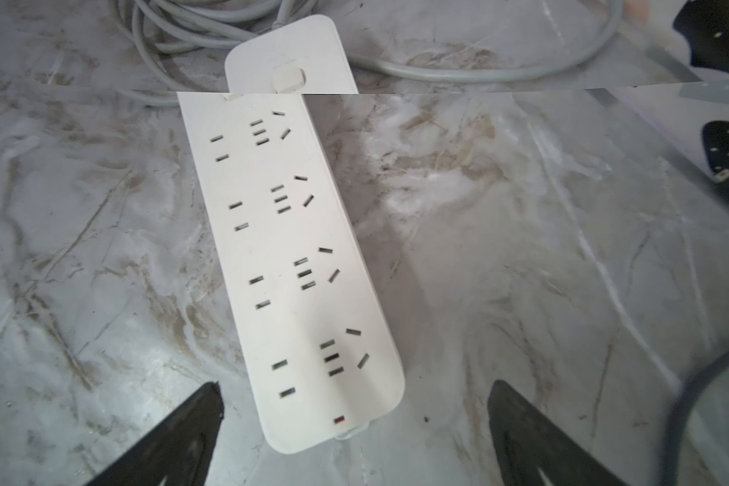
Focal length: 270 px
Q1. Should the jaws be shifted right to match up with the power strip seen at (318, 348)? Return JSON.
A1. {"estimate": false}

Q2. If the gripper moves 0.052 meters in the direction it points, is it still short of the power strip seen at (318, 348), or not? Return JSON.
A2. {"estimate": false}

